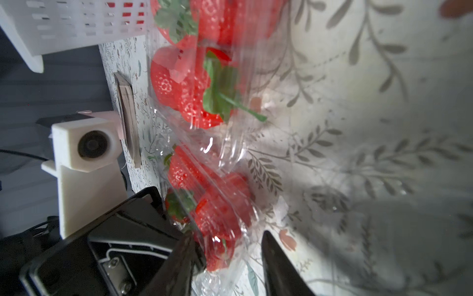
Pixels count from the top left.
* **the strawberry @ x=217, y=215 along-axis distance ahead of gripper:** 1 cm
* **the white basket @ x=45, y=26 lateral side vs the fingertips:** left
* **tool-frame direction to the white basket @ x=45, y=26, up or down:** up
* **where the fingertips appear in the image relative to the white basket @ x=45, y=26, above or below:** below
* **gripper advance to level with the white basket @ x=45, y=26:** 9 cm
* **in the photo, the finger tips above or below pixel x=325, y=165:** below
